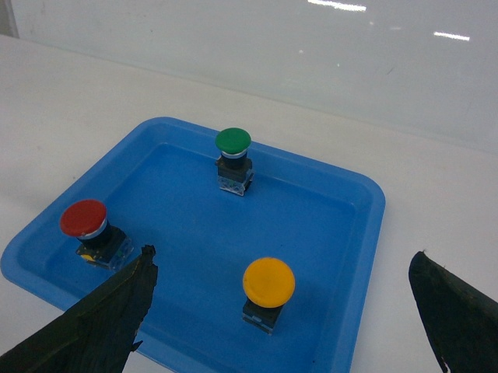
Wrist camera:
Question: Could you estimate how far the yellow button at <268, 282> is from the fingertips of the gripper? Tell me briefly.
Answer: 0.136 meters.

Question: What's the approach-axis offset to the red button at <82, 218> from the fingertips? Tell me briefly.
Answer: Roughly 0.142 meters.

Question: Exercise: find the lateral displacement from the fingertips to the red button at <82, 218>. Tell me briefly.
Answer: For the red button at <82, 218>: 0.159 meters to the left.

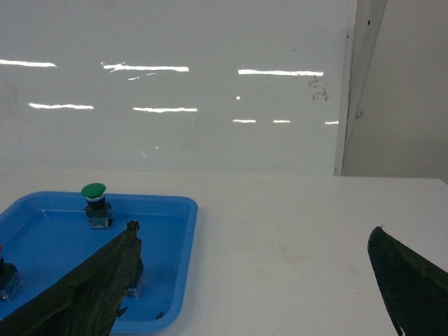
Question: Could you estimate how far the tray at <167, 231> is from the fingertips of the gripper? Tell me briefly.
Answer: 0.417 meters.

